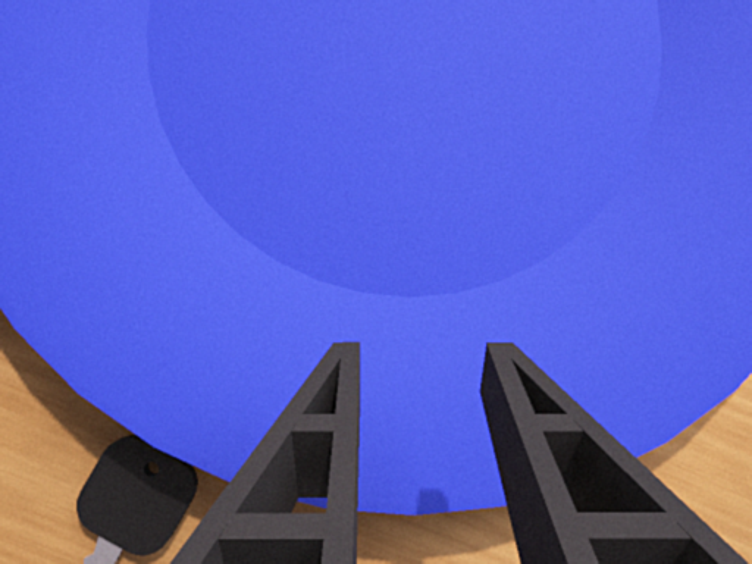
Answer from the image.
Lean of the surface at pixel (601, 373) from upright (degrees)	77 deg
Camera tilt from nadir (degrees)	4 deg
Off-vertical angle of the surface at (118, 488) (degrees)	90 deg
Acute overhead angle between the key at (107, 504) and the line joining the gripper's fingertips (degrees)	61 deg
